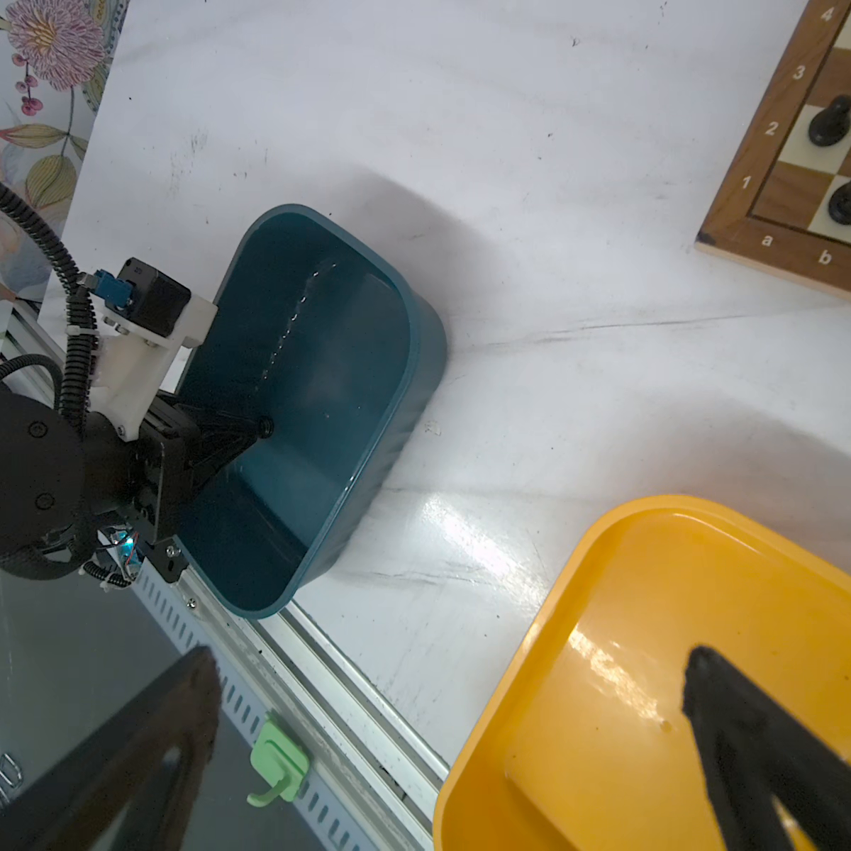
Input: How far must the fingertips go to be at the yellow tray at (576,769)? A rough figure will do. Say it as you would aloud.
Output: two hundred fifty-four millimetres
